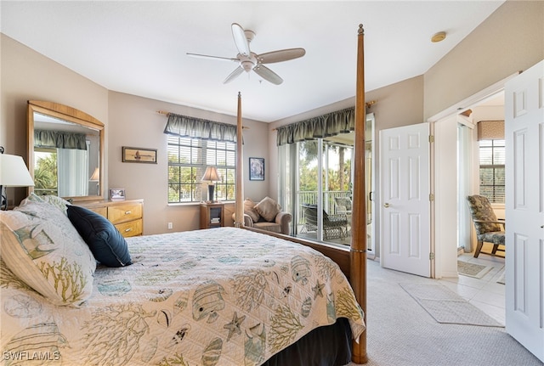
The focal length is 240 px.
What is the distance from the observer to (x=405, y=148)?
10.8 ft

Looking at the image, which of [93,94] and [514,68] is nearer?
[514,68]

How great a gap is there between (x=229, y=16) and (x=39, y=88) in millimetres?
2383

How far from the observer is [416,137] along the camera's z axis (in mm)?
3215

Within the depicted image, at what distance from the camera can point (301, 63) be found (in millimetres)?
2916

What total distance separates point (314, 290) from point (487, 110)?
5.10m

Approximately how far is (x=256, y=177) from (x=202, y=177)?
136cm

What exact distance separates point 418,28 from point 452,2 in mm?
314

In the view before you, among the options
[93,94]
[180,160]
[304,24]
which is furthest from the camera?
[180,160]

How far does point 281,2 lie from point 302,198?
3.80 metres

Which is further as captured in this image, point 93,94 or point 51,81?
point 93,94

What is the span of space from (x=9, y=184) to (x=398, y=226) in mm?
4142

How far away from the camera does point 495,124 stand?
168 inches

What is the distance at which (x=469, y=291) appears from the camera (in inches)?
107

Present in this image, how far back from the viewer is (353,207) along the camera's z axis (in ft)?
5.11

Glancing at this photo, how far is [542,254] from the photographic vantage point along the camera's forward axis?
5.22 feet

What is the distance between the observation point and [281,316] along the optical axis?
3.99 feet

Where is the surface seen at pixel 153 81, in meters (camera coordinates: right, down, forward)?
(-1.71, -1.46, 3.45)

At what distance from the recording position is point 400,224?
11.0ft

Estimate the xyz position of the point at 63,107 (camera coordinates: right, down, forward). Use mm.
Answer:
(-2526, -916, 2891)

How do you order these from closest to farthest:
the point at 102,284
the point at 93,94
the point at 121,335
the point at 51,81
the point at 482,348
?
the point at 121,335 < the point at 102,284 < the point at 482,348 < the point at 51,81 < the point at 93,94

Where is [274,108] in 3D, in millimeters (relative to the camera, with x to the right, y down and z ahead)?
(58, -1458, 4656)

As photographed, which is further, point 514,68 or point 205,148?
point 205,148
